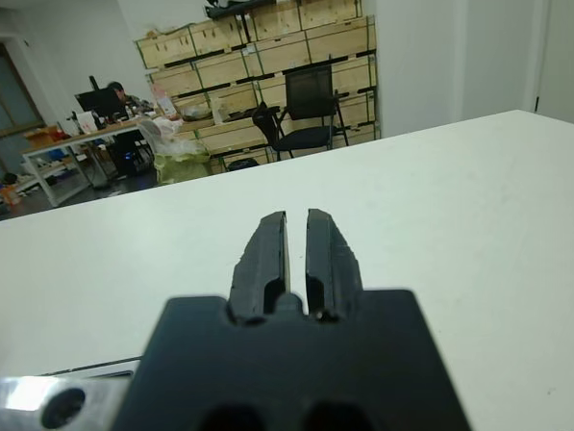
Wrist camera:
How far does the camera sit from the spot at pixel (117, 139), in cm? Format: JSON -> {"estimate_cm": 382.2}
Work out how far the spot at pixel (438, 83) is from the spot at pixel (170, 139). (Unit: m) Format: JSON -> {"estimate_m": 2.413}
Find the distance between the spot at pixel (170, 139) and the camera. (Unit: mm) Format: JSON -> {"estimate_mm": 2664}
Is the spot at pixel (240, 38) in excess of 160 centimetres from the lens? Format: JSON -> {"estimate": true}
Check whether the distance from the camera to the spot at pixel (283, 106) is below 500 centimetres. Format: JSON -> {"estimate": true}
